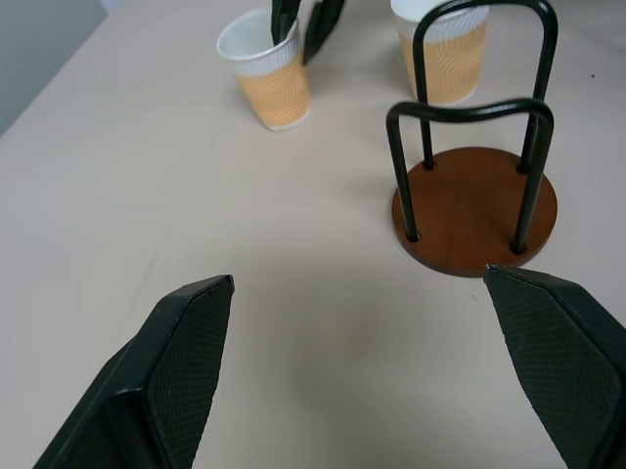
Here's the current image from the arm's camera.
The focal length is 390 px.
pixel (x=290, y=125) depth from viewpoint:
362 mm.
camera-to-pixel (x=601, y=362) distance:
62 mm.
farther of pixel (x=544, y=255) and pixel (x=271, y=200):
Pixel (x=271, y=200).
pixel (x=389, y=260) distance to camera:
261 mm.
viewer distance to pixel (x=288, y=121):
362 mm.
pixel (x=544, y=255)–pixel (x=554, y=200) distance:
37 mm.
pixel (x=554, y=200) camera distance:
241 mm.
